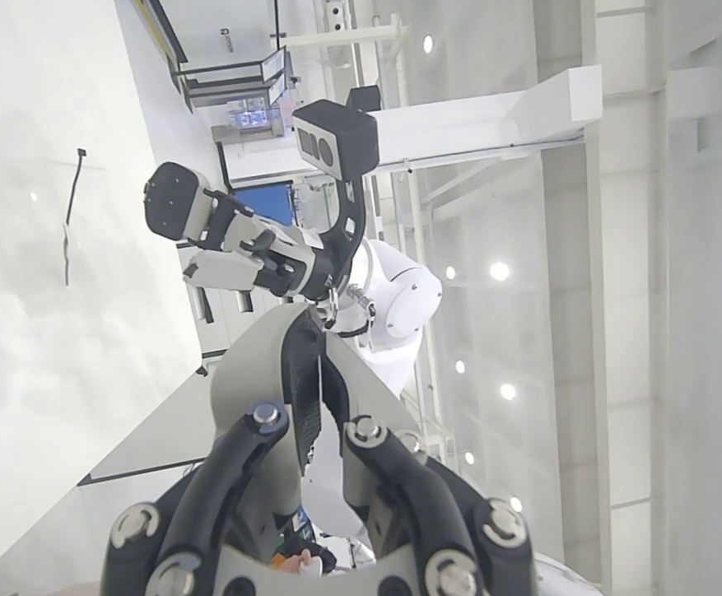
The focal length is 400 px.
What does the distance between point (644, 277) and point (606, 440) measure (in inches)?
52.83

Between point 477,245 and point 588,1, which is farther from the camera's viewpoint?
point 477,245

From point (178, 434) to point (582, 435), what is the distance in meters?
3.81

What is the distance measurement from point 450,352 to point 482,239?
1560 mm

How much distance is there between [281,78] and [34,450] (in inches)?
148.89

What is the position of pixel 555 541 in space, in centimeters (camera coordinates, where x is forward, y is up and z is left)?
(388.5, -253.3, -200.6)

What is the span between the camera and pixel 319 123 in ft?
0.83

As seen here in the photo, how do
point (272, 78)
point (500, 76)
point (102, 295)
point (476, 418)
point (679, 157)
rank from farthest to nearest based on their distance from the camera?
point (476, 418), point (500, 76), point (272, 78), point (679, 157), point (102, 295)

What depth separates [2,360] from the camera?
18.6 centimetres

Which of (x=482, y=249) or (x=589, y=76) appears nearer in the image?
(x=589, y=76)

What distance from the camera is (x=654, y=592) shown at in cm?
319.9

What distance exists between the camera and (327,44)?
4.50 m

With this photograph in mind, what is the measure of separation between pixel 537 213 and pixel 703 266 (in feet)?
4.36

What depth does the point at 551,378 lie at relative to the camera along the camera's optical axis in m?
3.79

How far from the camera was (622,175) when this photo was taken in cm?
313.9

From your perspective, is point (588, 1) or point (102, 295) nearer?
point (102, 295)

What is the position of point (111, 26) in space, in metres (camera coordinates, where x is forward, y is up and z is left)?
(0.469, 0.346, 0.320)

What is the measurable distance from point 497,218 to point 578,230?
0.80 meters

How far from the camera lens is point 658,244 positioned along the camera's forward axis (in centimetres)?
308.1

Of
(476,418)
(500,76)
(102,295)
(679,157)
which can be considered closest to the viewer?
(102,295)

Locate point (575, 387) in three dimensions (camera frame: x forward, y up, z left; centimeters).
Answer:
(368.2, -85.2, -199.6)

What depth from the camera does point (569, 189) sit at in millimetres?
3645

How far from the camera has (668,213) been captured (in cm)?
300.4
